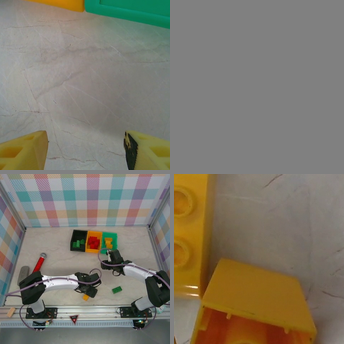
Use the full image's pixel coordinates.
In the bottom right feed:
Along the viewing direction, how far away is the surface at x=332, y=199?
In camera coordinates, the surface at x=332, y=199 has a depth of 0.107 m.
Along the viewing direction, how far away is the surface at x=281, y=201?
In camera coordinates, the surface at x=281, y=201 has a depth of 0.108 m.
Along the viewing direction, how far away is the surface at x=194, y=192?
In camera coordinates, the surface at x=194, y=192 has a depth of 0.088 m.
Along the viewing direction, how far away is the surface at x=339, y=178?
In camera coordinates, the surface at x=339, y=178 has a depth of 0.105 m.
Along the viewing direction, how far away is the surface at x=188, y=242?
In camera coordinates, the surface at x=188, y=242 has a depth of 0.092 m.
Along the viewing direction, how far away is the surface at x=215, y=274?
In camera coordinates, the surface at x=215, y=274 has a depth of 0.095 m.
